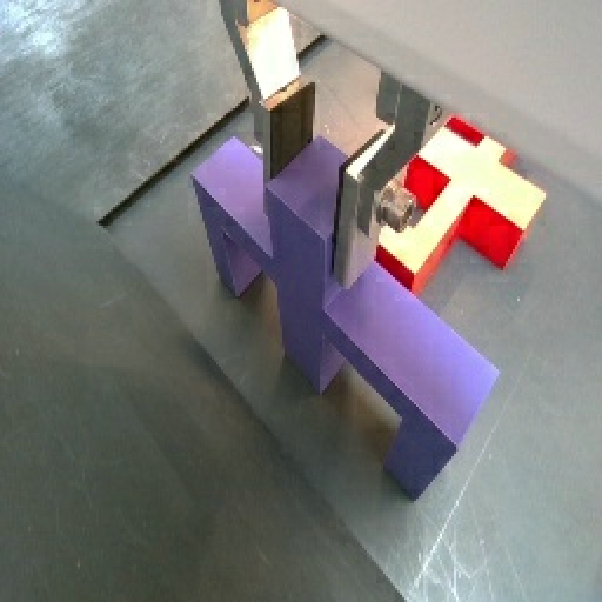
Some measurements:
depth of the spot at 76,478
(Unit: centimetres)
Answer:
It's roughly 11.6 centimetres from the lens.
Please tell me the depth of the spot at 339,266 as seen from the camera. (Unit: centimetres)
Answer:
About 14.6 centimetres from the camera.
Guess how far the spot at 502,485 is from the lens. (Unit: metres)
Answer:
Around 0.185 metres.
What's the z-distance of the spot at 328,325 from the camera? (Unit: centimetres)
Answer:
That's 17.2 centimetres.
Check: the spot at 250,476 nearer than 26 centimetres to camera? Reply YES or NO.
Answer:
YES
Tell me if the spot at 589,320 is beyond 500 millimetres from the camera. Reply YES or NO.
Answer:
NO
